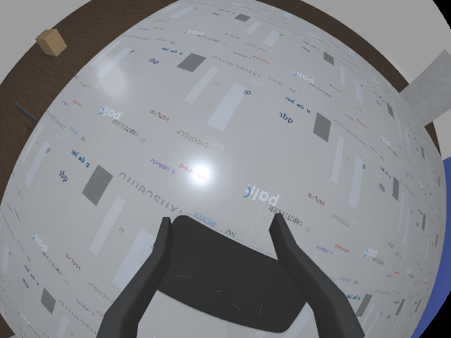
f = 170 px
In this image, is the phone less than 5 inches from the tips of the fingers?
A) Yes
B) No
-> A)
In the direction the gripper is pointing, how far off is the spot at pixel 305,67?
A) 7.1 inches
B) 13.8 inches
-> A)
In the wrist view, how should the gripper be shifted to sit in line with the spot at pixel 305,67?
A) 5.5 inches right, then 3.9 inches down
B) 5.5 inches left, then 3.9 inches down
C) 5.5 inches left, then 3.9 inches up
D) 5.5 inches right, then 3.9 inches up
-> D)
How far am I from the spot at pixel 105,168, measured at the fingertips?
A) 2.9 inches
B) 1.8 inches
C) 4.8 inches
-> C)
